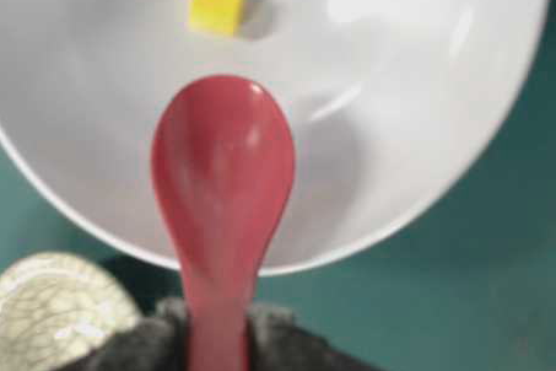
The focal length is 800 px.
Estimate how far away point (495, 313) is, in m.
0.26
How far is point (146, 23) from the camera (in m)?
0.24
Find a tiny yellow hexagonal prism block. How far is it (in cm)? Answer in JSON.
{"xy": [217, 4], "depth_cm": 22.2}
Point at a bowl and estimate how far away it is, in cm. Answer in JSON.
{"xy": [395, 80], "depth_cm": 22.1}
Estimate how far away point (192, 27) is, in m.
0.25
